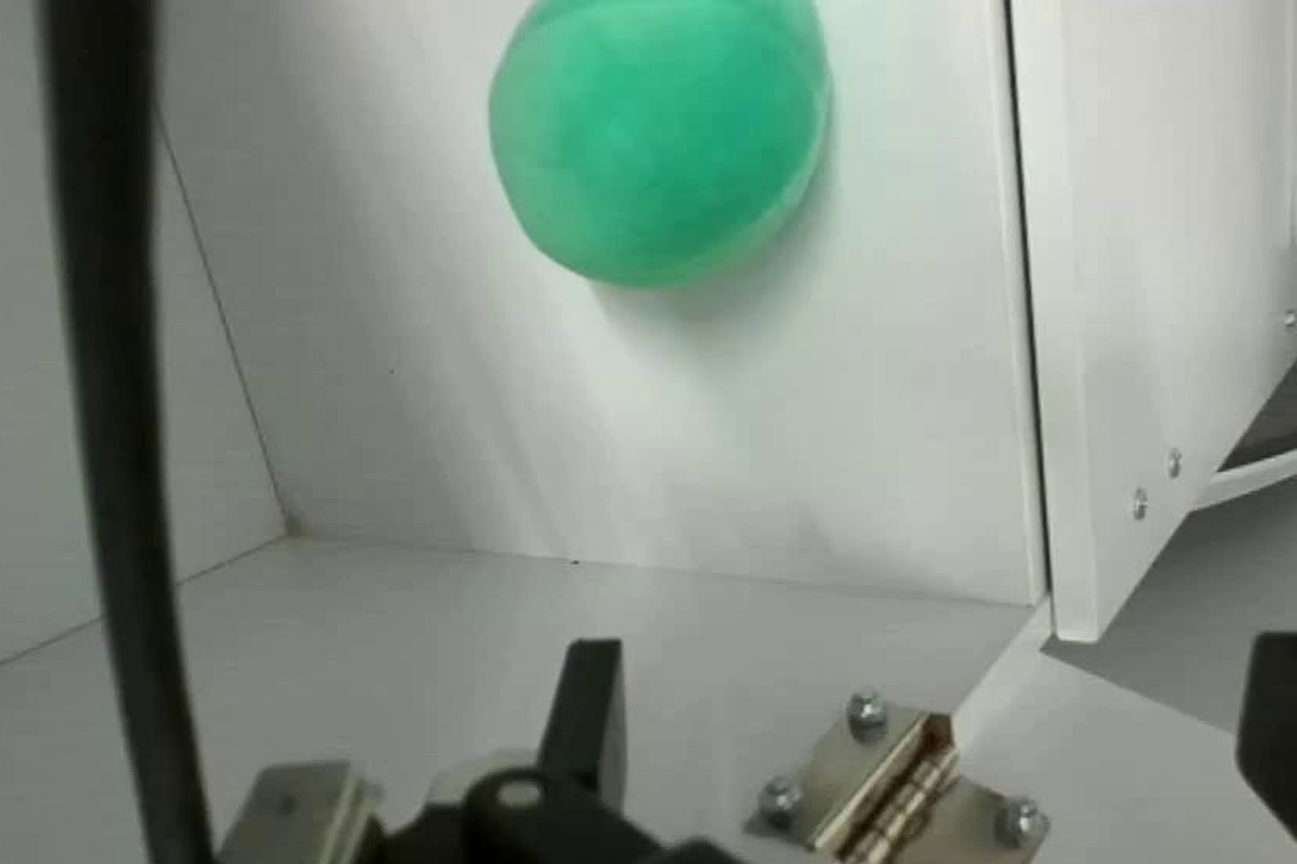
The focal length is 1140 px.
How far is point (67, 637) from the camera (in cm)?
34.0
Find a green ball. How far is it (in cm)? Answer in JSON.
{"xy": [662, 133], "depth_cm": 19.9}
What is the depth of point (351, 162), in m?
0.314
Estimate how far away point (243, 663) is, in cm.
29.9
